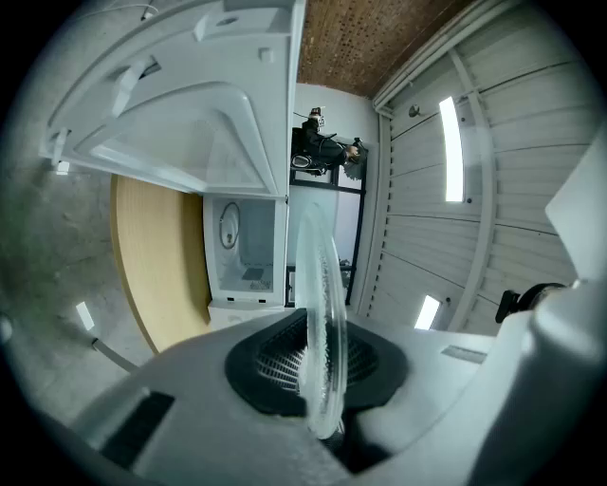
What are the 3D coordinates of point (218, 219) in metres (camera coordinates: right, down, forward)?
(-0.270, -0.066, 0.401)

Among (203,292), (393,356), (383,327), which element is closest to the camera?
(393,356)

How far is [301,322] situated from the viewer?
0.09m

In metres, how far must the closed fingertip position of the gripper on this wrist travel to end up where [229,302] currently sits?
0.41

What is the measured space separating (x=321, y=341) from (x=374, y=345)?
38 millimetres

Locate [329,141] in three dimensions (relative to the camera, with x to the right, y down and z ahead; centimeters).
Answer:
(29.0, -121.7, 154.1)

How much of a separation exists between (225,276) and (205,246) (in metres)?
0.14

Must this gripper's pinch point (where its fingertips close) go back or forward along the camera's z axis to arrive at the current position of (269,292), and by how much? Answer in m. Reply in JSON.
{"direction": "forward", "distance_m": 0.316}

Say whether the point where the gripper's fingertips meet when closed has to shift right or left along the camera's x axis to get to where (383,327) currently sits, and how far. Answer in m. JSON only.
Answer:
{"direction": "right", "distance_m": 0.037}

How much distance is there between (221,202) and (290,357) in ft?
1.50

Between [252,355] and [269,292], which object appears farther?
[269,292]

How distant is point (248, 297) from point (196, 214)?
0.29 metres

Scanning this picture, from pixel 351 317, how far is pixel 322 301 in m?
0.02

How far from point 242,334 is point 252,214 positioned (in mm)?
586

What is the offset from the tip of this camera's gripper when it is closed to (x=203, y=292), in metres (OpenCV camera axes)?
(-0.327, 0.108, 0.266)

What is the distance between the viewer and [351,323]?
7.9 centimetres

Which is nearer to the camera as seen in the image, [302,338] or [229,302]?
[302,338]

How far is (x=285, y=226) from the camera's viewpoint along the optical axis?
1.298 feet

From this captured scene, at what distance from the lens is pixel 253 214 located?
23.42 inches

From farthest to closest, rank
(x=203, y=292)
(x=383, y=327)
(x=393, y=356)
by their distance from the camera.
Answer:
1. (x=203, y=292)
2. (x=383, y=327)
3. (x=393, y=356)

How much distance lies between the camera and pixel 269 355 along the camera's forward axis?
6.2 centimetres

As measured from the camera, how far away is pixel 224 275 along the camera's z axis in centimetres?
45.7

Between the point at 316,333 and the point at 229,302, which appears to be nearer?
the point at 316,333

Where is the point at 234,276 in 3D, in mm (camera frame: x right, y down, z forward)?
(-269, 135, 500)

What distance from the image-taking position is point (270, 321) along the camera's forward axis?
8.2 cm

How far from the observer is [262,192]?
0.32 m

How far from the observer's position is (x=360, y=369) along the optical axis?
0.196 ft
